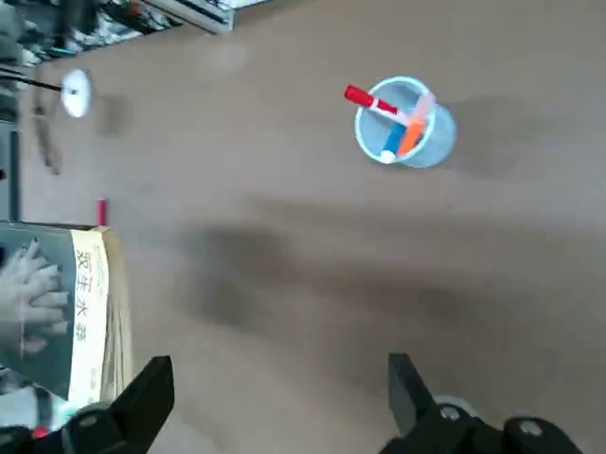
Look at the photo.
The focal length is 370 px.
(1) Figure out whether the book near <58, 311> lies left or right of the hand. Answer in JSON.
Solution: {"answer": "left"}
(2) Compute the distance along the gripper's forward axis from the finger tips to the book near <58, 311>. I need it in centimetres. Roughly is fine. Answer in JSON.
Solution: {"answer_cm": 22}
